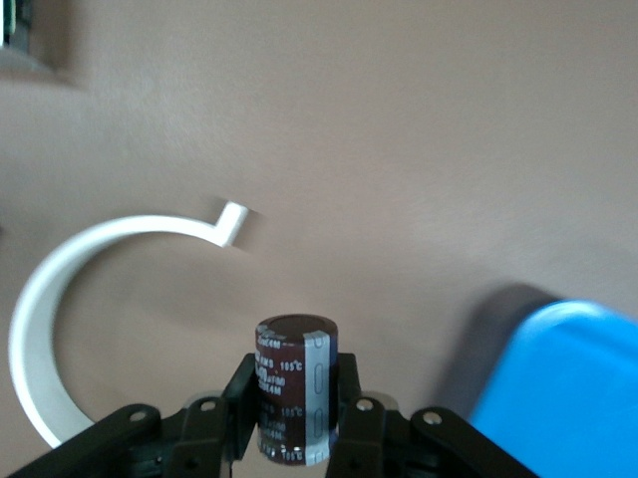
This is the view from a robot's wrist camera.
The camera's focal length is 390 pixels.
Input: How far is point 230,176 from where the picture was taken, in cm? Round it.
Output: approximately 24 cm
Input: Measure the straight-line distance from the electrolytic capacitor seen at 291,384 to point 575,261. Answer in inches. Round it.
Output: approximately 9 in
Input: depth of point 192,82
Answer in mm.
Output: approximately 228 mm
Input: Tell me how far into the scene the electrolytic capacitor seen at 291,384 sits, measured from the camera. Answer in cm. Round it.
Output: approximately 13 cm
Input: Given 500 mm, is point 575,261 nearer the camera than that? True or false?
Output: true
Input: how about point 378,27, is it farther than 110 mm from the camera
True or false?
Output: true
